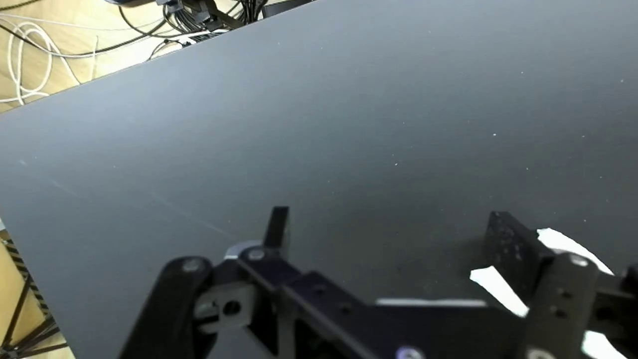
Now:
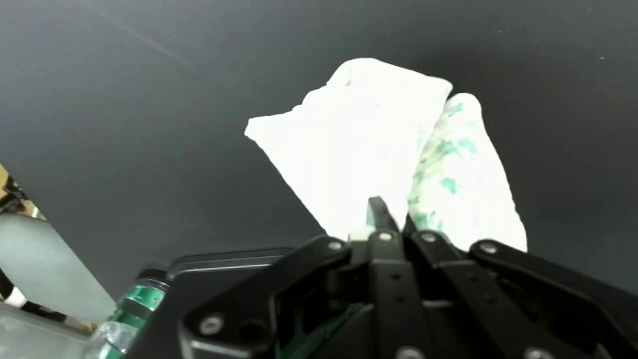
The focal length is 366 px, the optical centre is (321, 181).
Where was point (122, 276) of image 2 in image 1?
out of view
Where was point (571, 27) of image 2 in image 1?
[486, 204]
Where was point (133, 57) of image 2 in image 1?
[199, 236]
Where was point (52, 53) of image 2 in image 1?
[136, 237]
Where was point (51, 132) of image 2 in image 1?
[118, 295]
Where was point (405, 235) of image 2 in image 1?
on the gripper
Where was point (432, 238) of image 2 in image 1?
on the gripper
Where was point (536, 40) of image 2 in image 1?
[468, 212]
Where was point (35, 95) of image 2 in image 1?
[113, 268]
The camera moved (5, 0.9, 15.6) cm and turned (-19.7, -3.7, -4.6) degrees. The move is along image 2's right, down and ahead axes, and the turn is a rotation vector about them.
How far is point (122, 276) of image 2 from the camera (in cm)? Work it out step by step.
Match in image 1: out of view, so can't triangulate
Estimated depth ≈ 58.2 cm
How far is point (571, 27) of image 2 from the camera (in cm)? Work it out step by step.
Match in image 1: (486, 204)
Lens distortion: small
With the camera's turn undone = (486, 204) rotated by (19.7, 3.7, 4.6) degrees = (524, 90)
Disparity in y = 90 − 27 = 63 px
Pixels from centre = 90 − 181 = -91 px
Depth = (focal length × move down − pixels from centre × move ahead) ÷ disparity = (366 × 0.9 − (-91) × 15.6) ÷ 63 = (329.4 − (-1419.6)) ÷ 63 = 1749 ÷ 63 = 27.8 cm
